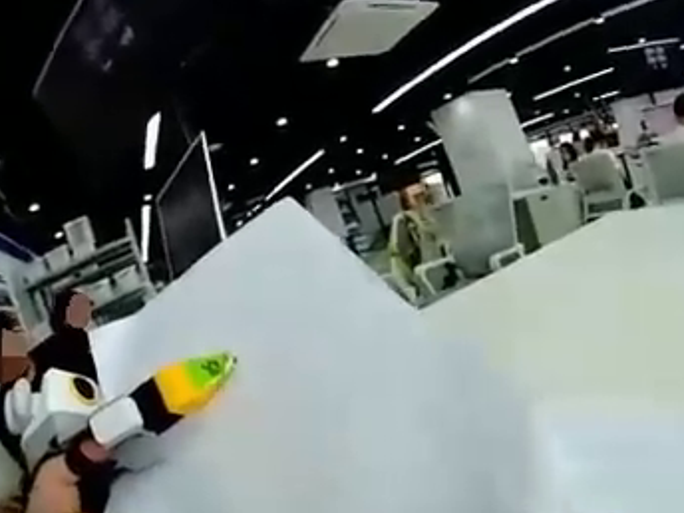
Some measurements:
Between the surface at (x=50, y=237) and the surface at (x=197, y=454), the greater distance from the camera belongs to the surface at (x=50, y=237).
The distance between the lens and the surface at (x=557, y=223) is 3.19 m.
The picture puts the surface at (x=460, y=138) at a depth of 6.09 m.
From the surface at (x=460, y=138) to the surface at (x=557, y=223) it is 3.28 m.
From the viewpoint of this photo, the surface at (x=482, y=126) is 6.09 m away.
